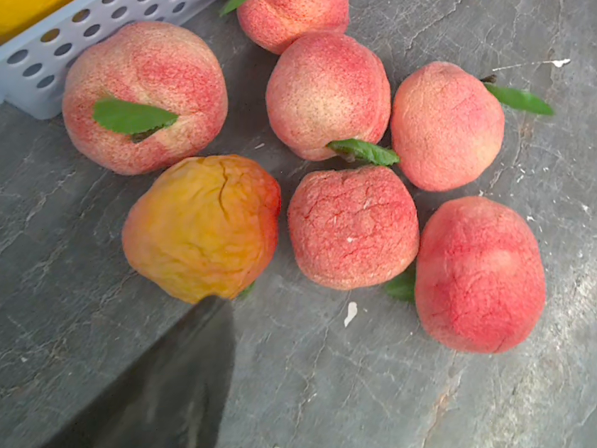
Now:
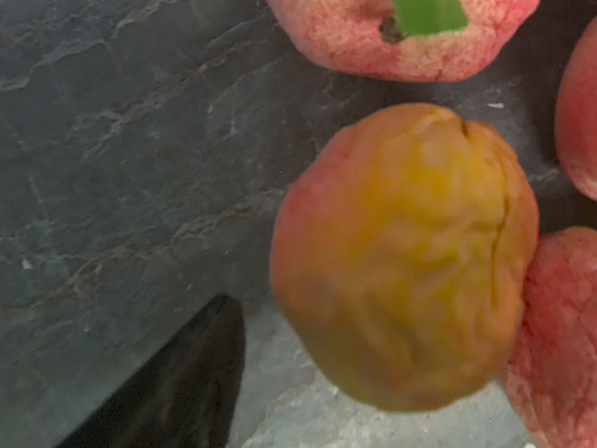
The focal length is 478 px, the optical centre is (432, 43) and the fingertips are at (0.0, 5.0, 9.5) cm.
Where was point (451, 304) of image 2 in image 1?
[206, 225]
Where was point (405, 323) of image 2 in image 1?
[187, 241]
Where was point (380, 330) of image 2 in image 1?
[178, 250]
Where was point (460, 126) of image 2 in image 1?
[198, 159]
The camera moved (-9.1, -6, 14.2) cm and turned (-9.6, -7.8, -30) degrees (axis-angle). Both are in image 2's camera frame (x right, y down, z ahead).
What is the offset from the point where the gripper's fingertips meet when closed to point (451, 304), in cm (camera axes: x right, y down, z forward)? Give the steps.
Match in image 1: (206, 225)
Lens distortion: small
With the camera's turn undone = (206, 225) rotated by (9.6, 7.8, 30) degrees = (249, 26)
Shift in y = 26 - 304 = -278 px
Pixels from centre = 26 - 43 = -17 px
Depth = (focal length * move down - pixels from centre * move ahead) / shift = (478 * (-6) - (-17) * 14.2) / (-278) = (-2868 - (-241.4)) / (-278) = -2626.6 / (-278) = 9.4 cm
Right of the camera ~ 0.4 cm
Down from the camera ~ 4.8 cm
From the fingertips = (right, down, depth) - fingertips = (0.4, 4.8, 9.4) - (0.0, 5.0, 9.5) = (0.4, -0.2, -0.1) cm
Between the fingers? yes
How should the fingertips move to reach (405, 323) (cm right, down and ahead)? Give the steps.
Match in image 1: (187, 241)
Lens distortion: small
With the camera's turn undone = (187, 241) rotated by (9.6, 7.8, 30) degrees = (229, 30)
Shift in y = 30 - 323 = -293 px
Pixels from centre = 30 - 43 = -13 px
Depth = (focal length * move down - pixels from centre * move ahead) / shift = (478 * (-6) - (-13) * 14.2) / (-293) = (-2868 - (-184.6)) / (-293) = -2683.4 / (-293) = 9.2 cm
Right of the camera ~ -0.5 cm
Down from the camera ~ 5.0 cm
From the fingertips = (right, down, depth) - fingertips = (-0.5, 5.0, 9.2) - (0.0, 5.0, 9.5) = (-0.5, 0.0, -0.3) cm
Between the fingers? yes
